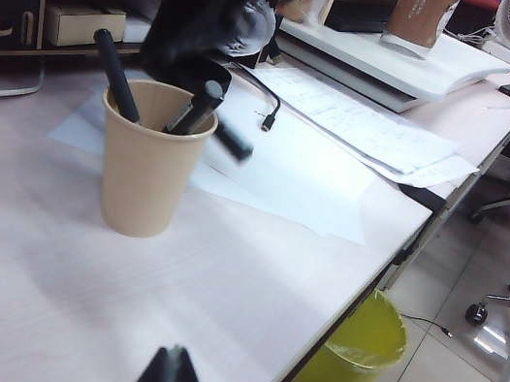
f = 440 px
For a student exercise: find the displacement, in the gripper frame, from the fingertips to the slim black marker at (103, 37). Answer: left 63 mm, up 28 mm, forward 215 mm
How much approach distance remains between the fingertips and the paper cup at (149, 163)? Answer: 180 mm
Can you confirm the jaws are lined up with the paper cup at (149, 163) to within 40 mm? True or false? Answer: false
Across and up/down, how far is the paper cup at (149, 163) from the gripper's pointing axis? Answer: left 35 mm, down 40 mm
